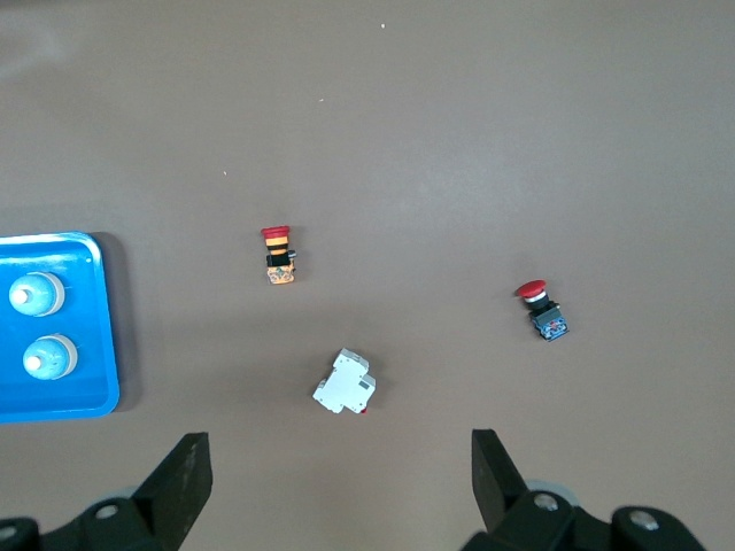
camera range to the white circuit breaker at (345, 385) = 23.7 inches
distance from camera to the spot at (94, 111) = 24.2 inches
which farther the spot at (399, 464) or the spot at (526, 534) = The spot at (399, 464)
